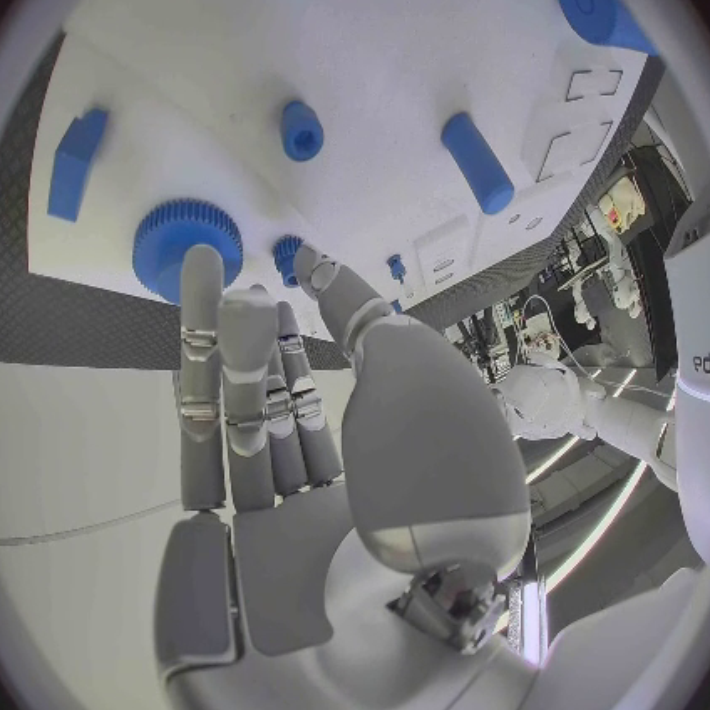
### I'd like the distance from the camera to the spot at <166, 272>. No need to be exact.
9 cm

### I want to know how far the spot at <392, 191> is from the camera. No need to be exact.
11 cm

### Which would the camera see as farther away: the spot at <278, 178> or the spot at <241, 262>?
the spot at <241, 262>

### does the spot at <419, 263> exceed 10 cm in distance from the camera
yes

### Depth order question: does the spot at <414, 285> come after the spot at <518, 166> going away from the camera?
yes

